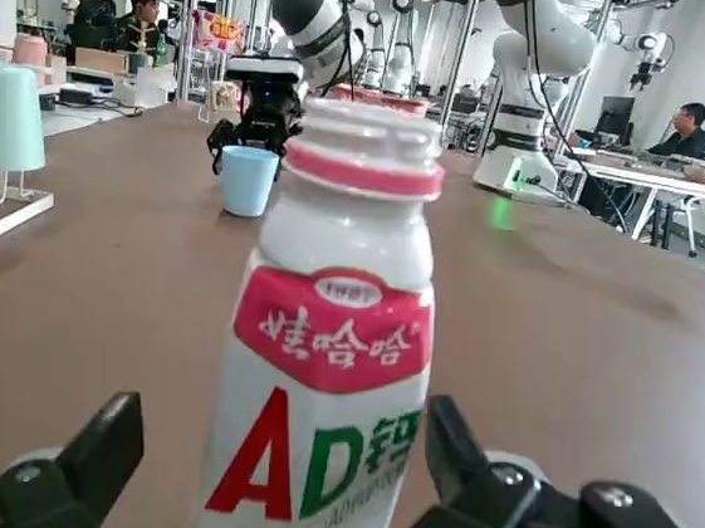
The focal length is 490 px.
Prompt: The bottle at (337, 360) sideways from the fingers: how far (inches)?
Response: right: 0.6 in

